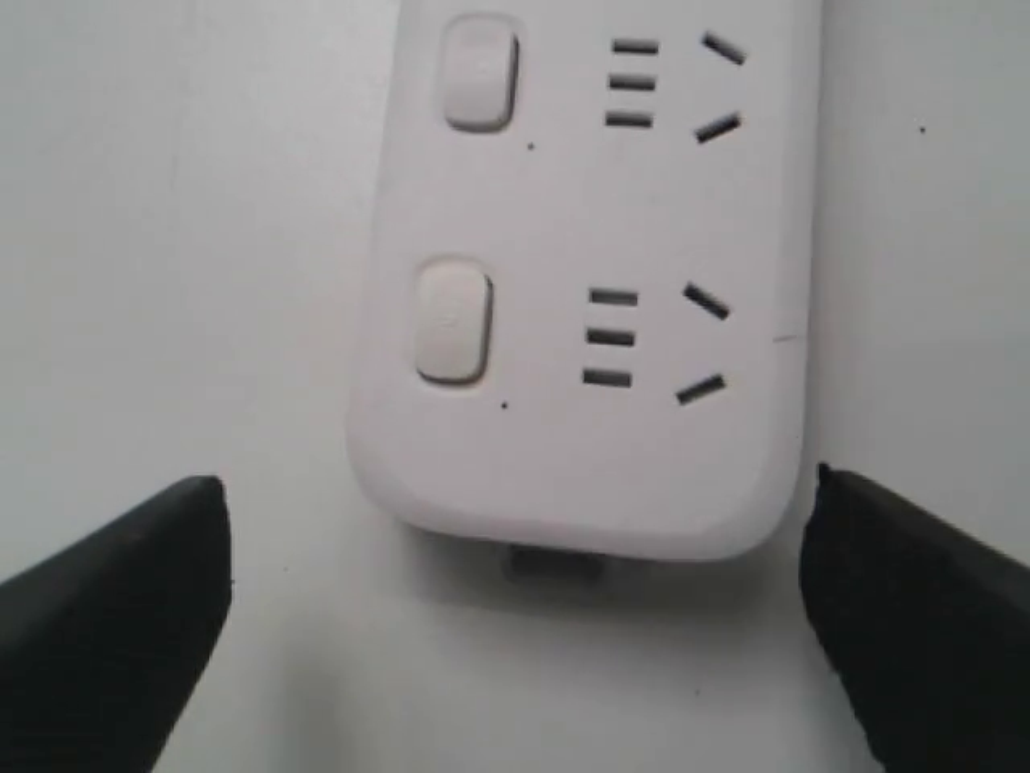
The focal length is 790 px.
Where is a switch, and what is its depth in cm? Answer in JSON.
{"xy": [480, 47], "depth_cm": 13.5}
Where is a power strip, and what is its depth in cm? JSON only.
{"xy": [581, 374], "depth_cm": 12.3}
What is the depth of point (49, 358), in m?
0.161
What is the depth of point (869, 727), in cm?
10.4
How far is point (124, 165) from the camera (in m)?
0.166
